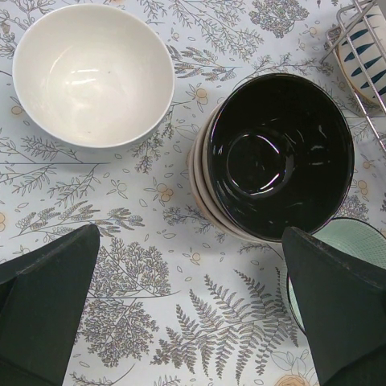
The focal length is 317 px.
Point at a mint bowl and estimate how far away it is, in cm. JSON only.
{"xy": [360, 245], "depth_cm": 28.7}
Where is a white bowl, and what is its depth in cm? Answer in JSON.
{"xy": [92, 74], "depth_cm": 27.8}
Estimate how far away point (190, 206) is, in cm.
30.1
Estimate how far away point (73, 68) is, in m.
0.268
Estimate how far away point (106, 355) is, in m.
0.265
